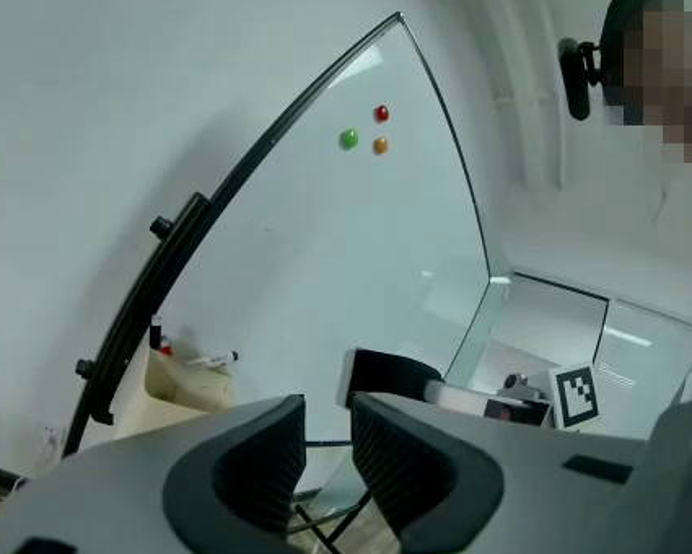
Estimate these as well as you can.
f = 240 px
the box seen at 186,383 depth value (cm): 23.5
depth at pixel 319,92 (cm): 32.0
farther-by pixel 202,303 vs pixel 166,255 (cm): 5.2
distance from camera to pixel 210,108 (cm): 23.4
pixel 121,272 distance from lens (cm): 21.2
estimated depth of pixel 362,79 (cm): 36.5
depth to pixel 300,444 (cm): 9.3
